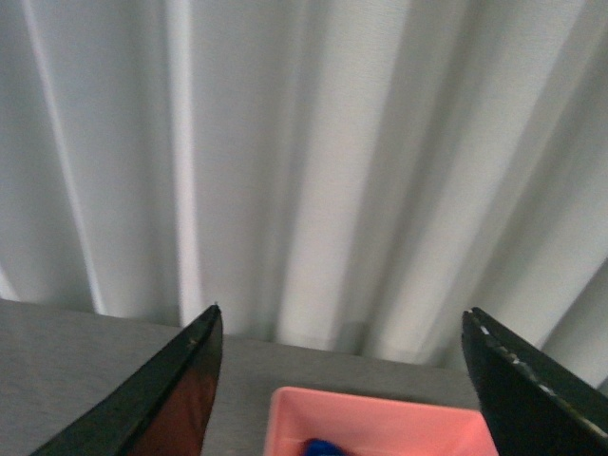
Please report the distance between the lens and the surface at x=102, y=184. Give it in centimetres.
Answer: 48.2 centimetres
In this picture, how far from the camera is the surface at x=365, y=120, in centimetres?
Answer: 39.3 centimetres
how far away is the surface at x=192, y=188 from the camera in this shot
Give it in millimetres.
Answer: 448 millimetres
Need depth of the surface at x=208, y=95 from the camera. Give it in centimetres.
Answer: 38.9 centimetres
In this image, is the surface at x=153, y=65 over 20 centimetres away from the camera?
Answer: yes
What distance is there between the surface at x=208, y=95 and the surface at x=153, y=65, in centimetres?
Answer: 9.3 centimetres
